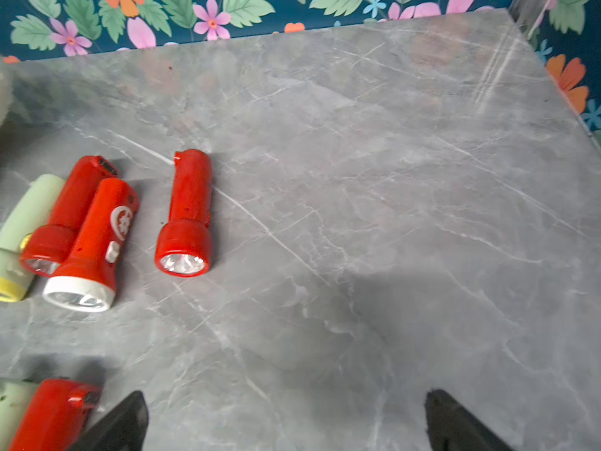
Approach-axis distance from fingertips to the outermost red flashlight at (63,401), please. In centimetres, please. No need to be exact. 6 cm
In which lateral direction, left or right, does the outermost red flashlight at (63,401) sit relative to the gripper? left
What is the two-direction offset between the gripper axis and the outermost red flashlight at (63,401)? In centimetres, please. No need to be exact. left 15 cm, down 9 cm
